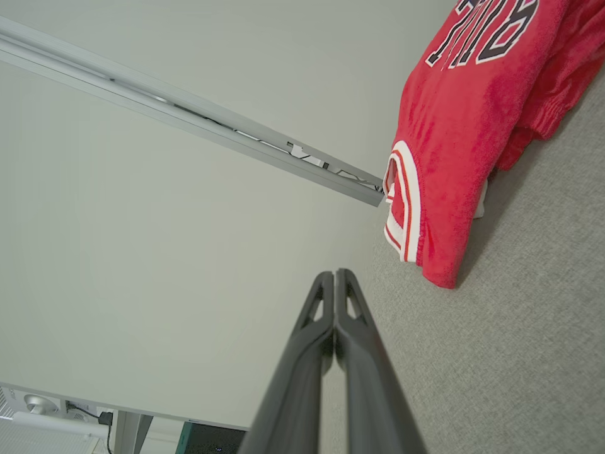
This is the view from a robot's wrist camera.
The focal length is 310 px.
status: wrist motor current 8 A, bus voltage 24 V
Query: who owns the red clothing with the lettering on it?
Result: can't tell from the photo
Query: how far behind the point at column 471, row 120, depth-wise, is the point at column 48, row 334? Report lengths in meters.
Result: About 0.596m.
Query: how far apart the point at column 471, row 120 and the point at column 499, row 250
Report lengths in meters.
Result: About 0.087m.
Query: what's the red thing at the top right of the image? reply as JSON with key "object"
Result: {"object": "red garment with black and white lettering"}
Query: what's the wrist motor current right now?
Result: 8 A
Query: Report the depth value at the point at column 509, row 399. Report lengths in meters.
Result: About 0.147m.
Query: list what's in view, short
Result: red clothing with white trim, grey textured surface, pale flat panels, metal channel with cables, gripper fingers
